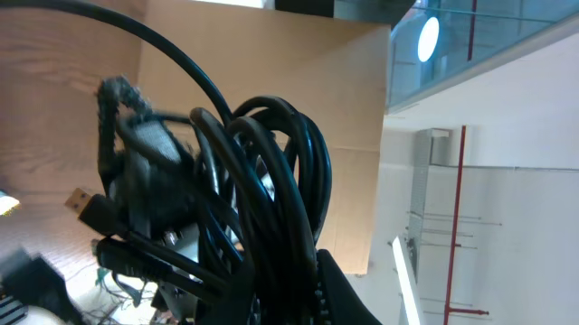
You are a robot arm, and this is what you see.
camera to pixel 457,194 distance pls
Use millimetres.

The camera is 3082 millimetres from pixel 457,194.

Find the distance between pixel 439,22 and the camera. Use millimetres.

Close to 3172 millimetres.

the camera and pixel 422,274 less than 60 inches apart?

no

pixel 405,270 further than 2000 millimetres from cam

yes

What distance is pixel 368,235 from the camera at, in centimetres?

I'd say 95.8 centimetres.

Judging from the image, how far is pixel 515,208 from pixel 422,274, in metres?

Straight line: 1.133 metres.

